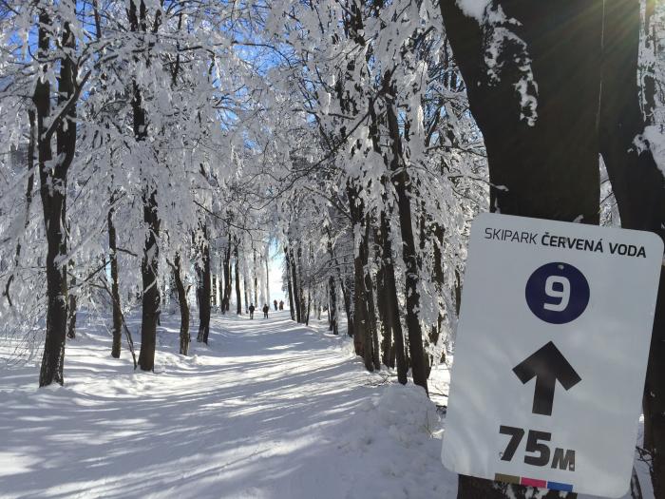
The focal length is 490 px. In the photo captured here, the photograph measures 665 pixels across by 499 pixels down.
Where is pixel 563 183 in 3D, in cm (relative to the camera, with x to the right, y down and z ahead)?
(87, -25, 184)

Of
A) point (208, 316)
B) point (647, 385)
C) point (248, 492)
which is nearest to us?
point (647, 385)

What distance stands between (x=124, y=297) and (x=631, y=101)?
14790 mm

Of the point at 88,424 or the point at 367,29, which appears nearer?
the point at 367,29

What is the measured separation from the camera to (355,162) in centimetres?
788

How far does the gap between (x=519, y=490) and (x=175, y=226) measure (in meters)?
10.3

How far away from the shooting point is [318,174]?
40.9ft

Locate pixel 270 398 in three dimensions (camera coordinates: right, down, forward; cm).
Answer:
(-113, 270, 888)

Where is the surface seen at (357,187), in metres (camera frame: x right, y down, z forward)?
(0.56, -1.37, 10.86)

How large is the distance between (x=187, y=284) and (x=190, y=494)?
566 inches

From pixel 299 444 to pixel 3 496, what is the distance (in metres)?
2.95

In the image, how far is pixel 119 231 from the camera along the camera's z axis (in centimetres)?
1334

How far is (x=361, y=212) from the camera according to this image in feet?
41.6

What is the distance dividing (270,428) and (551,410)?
231 inches

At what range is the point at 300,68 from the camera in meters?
8.21

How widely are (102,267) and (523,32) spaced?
9.54 meters

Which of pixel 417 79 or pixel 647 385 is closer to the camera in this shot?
pixel 647 385

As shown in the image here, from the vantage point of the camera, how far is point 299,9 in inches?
260

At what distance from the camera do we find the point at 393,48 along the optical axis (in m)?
4.33

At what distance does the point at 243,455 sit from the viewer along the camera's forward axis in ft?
18.2

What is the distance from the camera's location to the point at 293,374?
39.3 ft

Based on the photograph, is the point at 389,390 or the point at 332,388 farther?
the point at 332,388

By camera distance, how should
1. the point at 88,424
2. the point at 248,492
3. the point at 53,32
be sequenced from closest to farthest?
the point at 248,492 → the point at 88,424 → the point at 53,32
